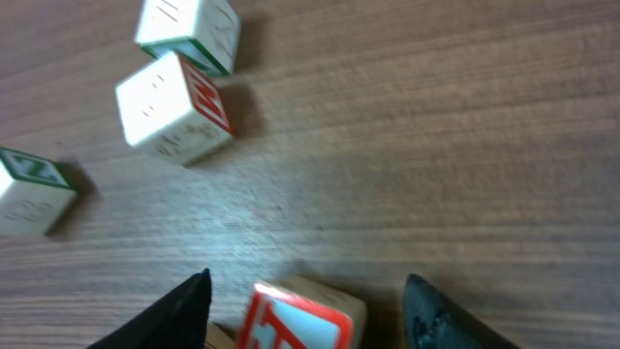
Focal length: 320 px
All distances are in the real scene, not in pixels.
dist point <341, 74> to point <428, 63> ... 1.4 in.
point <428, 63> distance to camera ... 4.8 in.
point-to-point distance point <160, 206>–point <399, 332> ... 4.5 in.
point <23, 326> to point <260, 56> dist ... 6.9 in.
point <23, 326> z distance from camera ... 6.0 in.
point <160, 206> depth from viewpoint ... 5.7 in.
